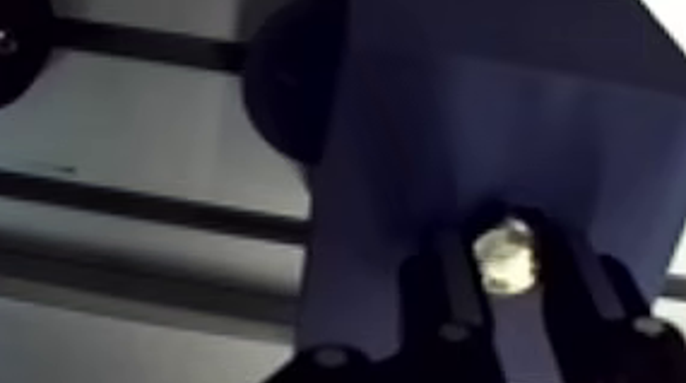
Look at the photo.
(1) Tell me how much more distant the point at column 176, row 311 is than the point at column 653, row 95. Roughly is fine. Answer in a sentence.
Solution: The difference in camera distance, the point at column 176, row 311 minus the point at column 653, row 95, is 10 cm.
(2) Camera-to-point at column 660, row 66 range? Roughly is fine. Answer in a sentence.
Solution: The estimated depth of the point at column 660, row 66 from the camera is 18 cm.
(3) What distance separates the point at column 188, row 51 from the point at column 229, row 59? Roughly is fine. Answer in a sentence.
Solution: The point at column 188, row 51 and the point at column 229, row 59 sit about 1 cm from each other.
